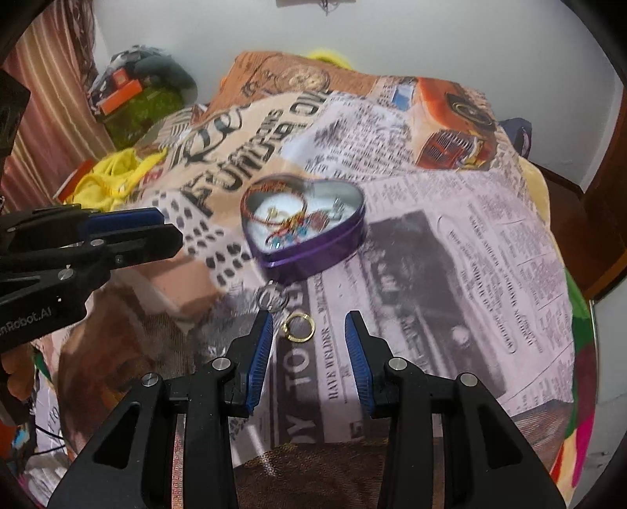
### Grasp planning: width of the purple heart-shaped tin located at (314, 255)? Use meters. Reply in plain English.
A gripper closing on the purple heart-shaped tin located at (314, 255) needs an opening of about 0.090 m.

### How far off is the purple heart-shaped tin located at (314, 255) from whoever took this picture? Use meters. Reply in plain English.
Along the camera's viewing axis, the purple heart-shaped tin located at (314, 255) is 0.161 m out.

